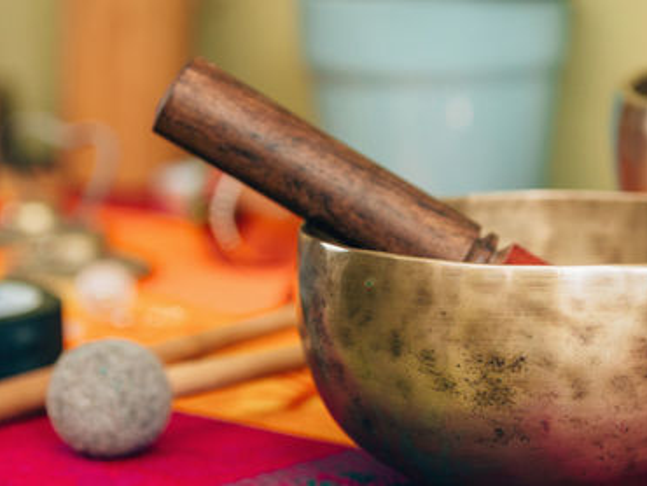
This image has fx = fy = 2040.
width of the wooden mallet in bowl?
1.1 inches
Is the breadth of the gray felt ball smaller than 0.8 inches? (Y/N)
N
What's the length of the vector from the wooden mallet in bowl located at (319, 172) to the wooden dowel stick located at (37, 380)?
6.2 inches
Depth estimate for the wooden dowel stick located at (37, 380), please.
31.0 inches
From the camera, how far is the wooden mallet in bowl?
27.7 inches
